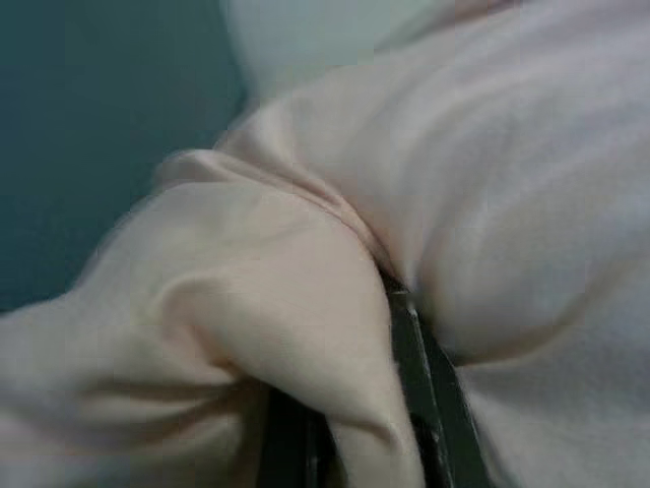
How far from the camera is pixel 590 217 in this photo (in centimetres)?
6.5

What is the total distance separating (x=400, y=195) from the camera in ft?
0.291

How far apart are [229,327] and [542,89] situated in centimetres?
7.6

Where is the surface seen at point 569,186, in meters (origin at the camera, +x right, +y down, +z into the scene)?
(0.040, -0.009, 0.069)

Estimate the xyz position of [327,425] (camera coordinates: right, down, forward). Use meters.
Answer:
(0.000, 0.028, 0.062)

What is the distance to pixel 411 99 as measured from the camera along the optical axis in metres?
0.095

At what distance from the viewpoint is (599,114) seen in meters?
0.077

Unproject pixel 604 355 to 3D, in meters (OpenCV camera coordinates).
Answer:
(0.040, 0.017, 0.061)

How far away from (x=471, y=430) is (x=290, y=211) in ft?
0.164

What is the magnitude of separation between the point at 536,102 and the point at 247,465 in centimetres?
8.9

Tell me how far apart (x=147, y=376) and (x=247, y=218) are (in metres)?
0.033

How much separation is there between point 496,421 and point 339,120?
0.073m

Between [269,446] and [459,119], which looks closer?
[269,446]

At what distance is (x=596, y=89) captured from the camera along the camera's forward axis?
3.21 inches

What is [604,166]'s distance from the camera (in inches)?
2.74

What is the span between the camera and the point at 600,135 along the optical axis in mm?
74

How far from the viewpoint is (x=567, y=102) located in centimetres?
8.1

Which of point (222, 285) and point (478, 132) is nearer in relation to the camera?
point (222, 285)

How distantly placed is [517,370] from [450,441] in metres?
0.018

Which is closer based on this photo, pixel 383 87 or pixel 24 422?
pixel 24 422

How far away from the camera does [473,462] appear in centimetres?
5.8
